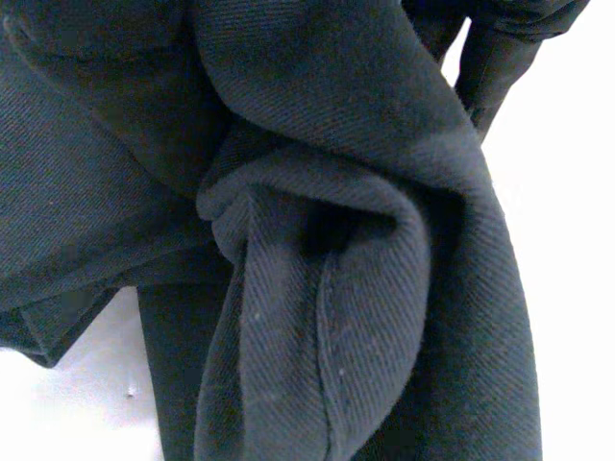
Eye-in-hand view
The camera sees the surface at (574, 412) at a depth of 28.2 cm.
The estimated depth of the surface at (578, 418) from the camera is 28.0 cm.
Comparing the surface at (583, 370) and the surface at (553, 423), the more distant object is the surface at (583, 370).
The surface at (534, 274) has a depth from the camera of 40.8 cm.
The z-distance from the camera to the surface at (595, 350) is 36.9 cm.
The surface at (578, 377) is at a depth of 32.3 cm.
